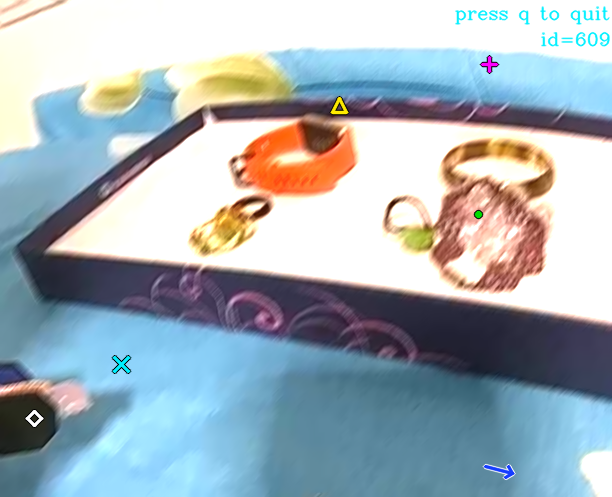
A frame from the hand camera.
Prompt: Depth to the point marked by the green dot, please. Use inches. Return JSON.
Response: {"estimate_in": 9.5}

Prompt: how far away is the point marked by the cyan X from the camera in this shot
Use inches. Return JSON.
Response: {"estimate_in": 8.5}

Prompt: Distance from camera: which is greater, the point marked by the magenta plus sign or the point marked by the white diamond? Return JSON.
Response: {"estimate": "point marked by the magenta plus sign"}

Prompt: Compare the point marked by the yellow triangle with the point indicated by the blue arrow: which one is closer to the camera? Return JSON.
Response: {"estimate": "point indicated by the blue arrow"}

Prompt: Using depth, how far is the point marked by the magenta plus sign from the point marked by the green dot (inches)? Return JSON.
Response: {"estimate_in": 7.1}

